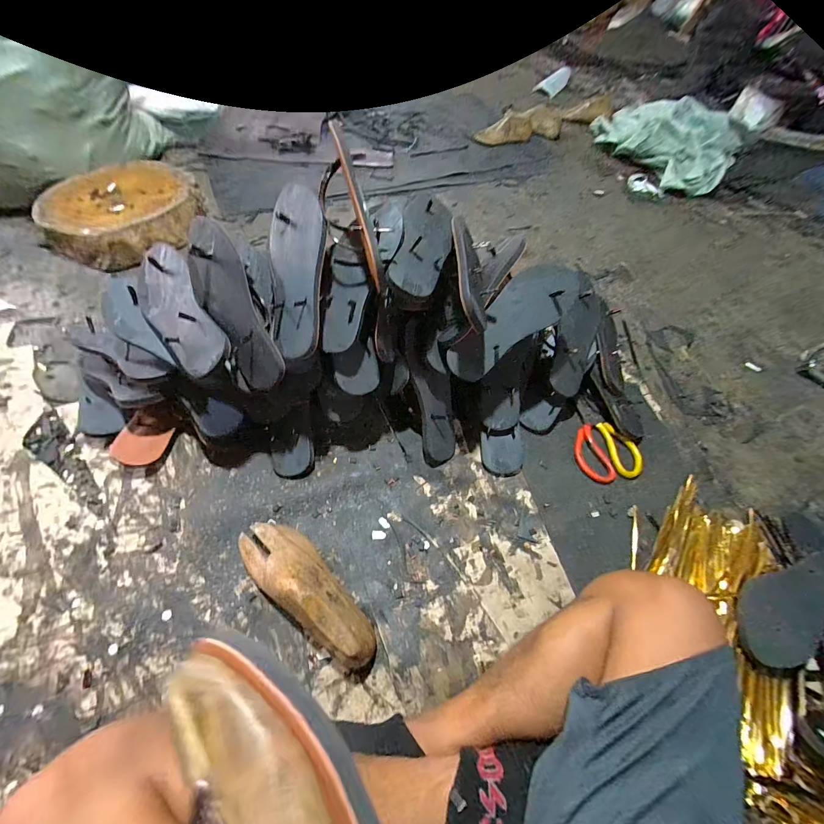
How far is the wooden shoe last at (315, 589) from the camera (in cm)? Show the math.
Edge pixels: (251, 526), (371, 666)
Physical size ≈ 24.9 cm
Size in the image = √((371 - 251)² + (666 - 526)²) = 184 px
Focal length ≈ 360 px
Distance from the camera = focal length · physical size / size in the image = 360 · 24.9 / 184 = 48.7 cm
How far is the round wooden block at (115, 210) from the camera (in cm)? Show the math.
Edge pixels: (45, 243), (199, 191)
Physical size ≈ 42.7 cm
Size in the image = √((199 - 45)² + (243 - 191)²) = 163 px
Distance from the camera = focal length · physical size / size in the image = 360 · 42.7 / 163 = 94.3 cm
